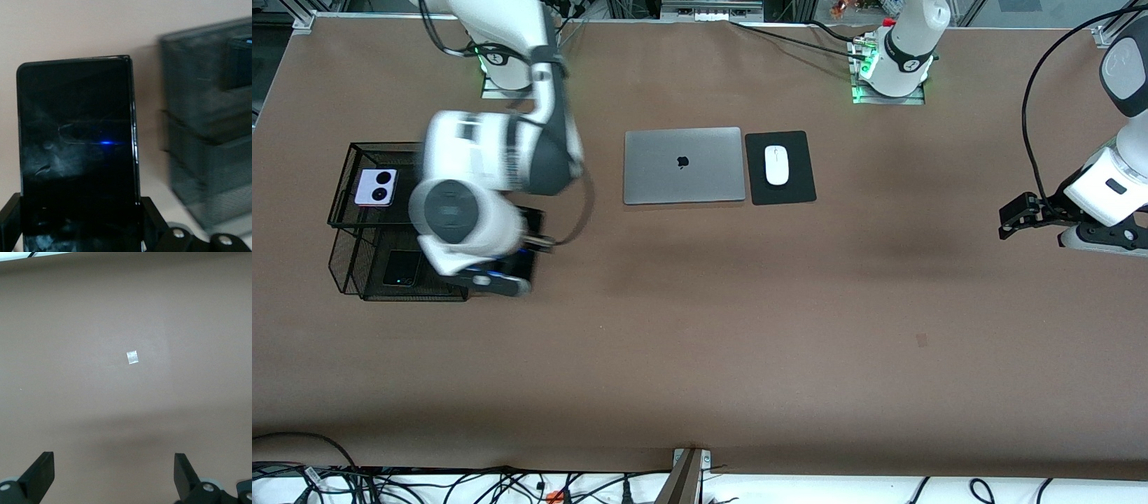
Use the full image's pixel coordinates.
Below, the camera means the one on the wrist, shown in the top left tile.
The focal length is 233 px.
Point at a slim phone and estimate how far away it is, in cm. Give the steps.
Position in the image: (77, 154)
Edge pixels: (20, 162), (137, 158)
Span in pixels = √((137 - 20)² + (162 - 158)²) = 117 px
Actual span ≈ 7.3 cm
Depth = focal length × actual span / span in pixels = 233 × 7.3 / 117 = 14.5 cm
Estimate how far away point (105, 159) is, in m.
0.142
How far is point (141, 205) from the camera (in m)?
0.141
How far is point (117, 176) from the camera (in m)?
0.141
